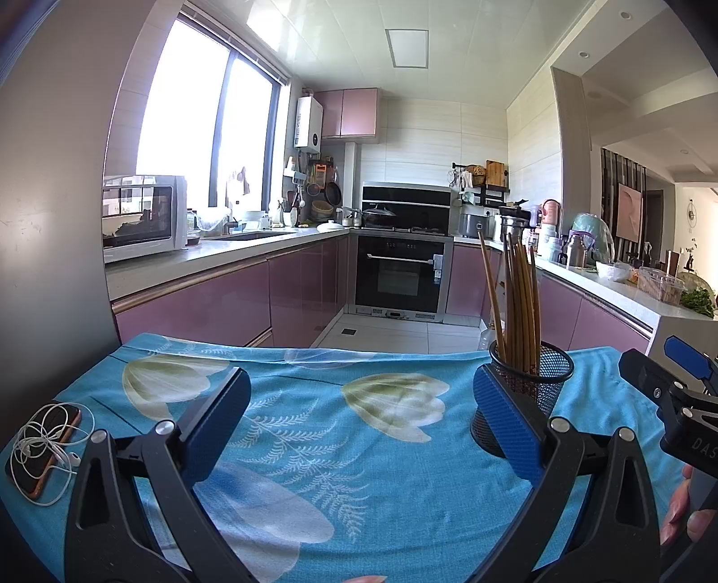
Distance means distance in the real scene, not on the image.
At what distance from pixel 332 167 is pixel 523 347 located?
2923 mm

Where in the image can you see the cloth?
[341,431]

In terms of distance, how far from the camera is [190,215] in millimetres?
1247

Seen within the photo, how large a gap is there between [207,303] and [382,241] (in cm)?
181.8

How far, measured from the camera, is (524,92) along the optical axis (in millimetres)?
1698

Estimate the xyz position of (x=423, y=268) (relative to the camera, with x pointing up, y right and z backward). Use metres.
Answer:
(0.187, 0.541, -2.365)

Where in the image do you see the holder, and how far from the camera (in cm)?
(539, 381), 18.3 cm

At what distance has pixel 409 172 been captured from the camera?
2704 millimetres

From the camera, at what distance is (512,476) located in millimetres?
182

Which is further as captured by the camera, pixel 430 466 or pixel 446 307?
pixel 446 307

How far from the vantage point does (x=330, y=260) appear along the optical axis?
2.013 metres

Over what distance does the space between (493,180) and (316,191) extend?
6.103ft

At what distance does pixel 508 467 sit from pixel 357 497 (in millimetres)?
144

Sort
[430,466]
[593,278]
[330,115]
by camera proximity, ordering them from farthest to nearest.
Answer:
[330,115] > [593,278] > [430,466]

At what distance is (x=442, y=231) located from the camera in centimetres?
259.4

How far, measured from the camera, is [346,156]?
8.908ft

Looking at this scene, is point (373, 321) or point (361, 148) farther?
point (361, 148)

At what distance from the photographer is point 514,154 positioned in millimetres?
2253

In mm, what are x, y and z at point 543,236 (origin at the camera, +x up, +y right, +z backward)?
(354, 1199, -1511)
